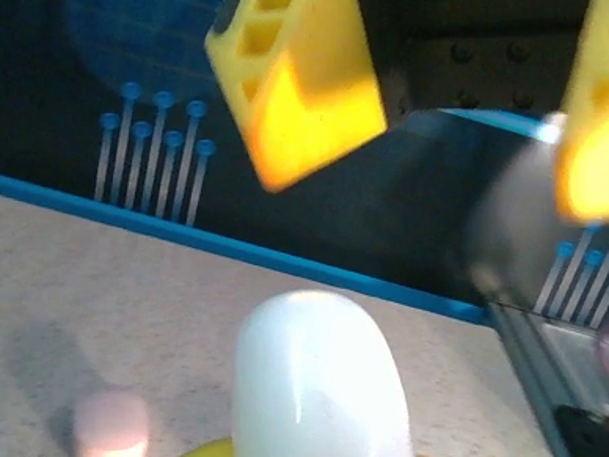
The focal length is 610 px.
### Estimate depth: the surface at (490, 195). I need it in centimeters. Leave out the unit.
68.4

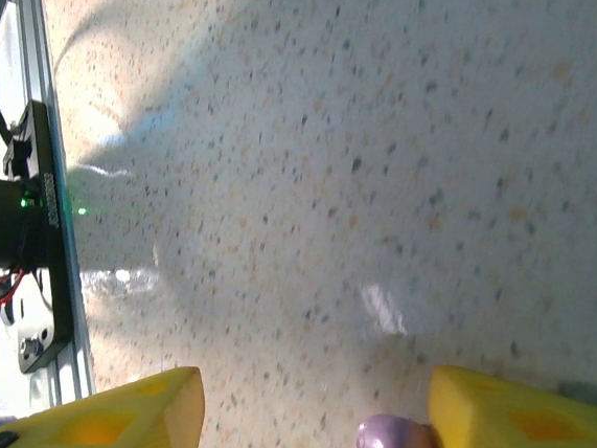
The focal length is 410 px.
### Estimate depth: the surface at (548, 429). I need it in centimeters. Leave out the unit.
6.8

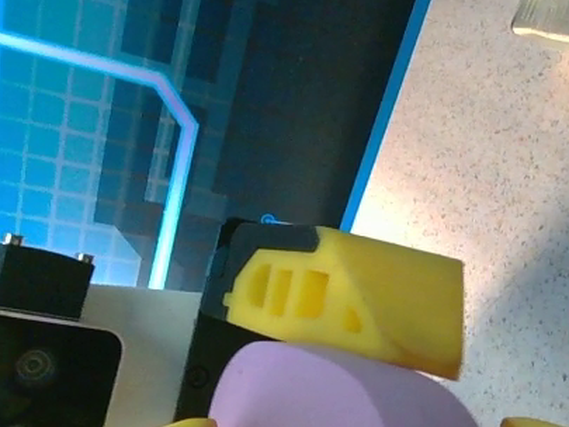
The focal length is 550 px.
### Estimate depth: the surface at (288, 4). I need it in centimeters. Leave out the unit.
62.7

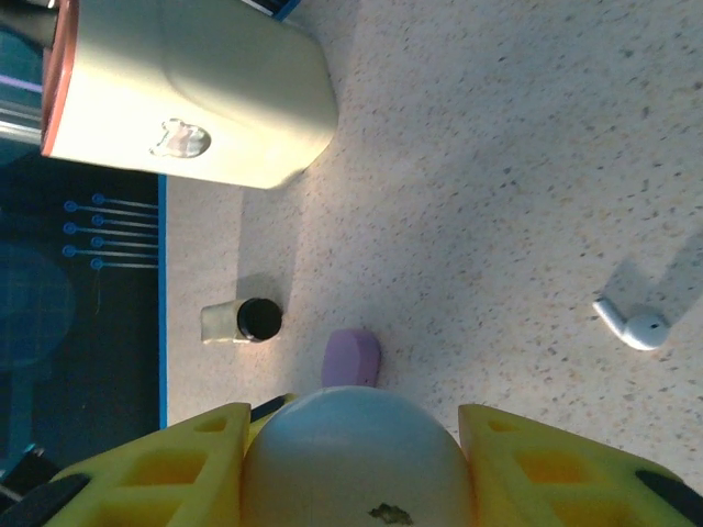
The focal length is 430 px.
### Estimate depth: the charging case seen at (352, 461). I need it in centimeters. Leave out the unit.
7.5

